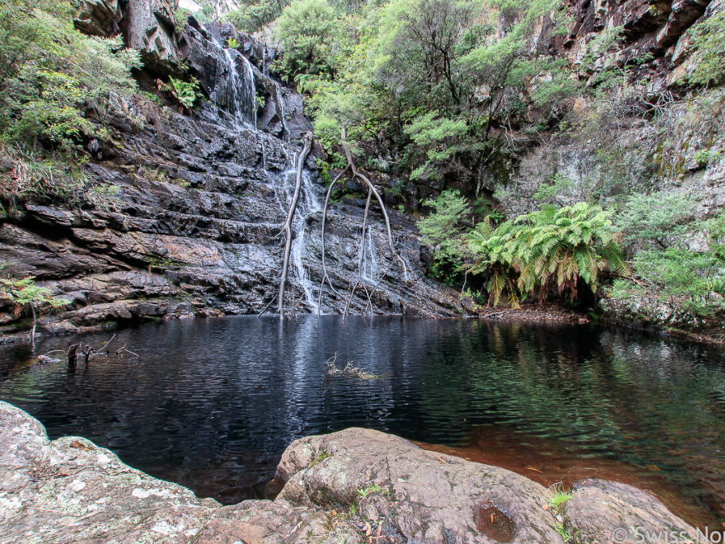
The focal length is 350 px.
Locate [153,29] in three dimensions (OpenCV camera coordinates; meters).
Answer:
(-9.90, -11.56, 17.08)

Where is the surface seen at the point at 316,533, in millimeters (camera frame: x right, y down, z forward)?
(-223, 1285, 1718)

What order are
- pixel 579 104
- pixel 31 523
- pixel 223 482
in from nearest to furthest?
pixel 31 523, pixel 223 482, pixel 579 104

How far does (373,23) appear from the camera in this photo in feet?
58.5

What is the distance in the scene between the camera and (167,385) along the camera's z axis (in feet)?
17.3

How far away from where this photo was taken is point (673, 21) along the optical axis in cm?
1269

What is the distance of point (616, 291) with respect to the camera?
9699 millimetres

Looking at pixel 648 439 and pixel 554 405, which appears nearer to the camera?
pixel 648 439

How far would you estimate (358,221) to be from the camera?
57.3ft

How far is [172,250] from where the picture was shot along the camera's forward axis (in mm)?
13271

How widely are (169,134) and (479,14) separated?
49.1ft

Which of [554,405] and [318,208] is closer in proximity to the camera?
[554,405]

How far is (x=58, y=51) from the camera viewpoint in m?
9.63

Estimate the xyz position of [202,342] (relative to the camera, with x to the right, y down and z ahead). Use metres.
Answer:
(-3.71, 1.64, 8.28)

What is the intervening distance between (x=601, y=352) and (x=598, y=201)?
30.5ft

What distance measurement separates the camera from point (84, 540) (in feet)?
4.93

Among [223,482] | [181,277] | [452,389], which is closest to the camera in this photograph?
[223,482]

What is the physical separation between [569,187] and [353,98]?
11.0 metres

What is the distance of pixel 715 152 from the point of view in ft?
32.0

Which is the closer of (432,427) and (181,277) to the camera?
(432,427)

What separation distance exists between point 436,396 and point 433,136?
516 inches

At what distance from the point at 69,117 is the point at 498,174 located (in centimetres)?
1762

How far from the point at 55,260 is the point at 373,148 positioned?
15733 mm
